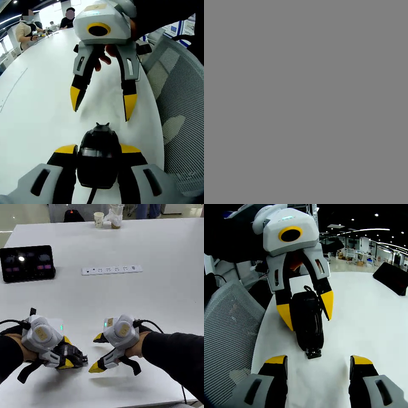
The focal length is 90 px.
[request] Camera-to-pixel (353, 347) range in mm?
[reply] 143 millimeters, roughly.
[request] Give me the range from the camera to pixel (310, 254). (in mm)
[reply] I'd estimate 126 millimeters.
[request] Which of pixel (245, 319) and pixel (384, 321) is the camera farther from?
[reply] Pixel (245, 319).
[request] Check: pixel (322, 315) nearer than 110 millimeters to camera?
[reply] no
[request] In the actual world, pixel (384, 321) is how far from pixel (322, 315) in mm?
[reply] Around 176 millimeters, point to point.
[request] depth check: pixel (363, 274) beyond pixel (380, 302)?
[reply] yes
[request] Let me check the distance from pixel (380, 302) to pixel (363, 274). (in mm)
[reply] Roughly 320 millimeters in a straight line.
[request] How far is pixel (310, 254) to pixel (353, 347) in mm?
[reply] Best guess: 184 millimeters.
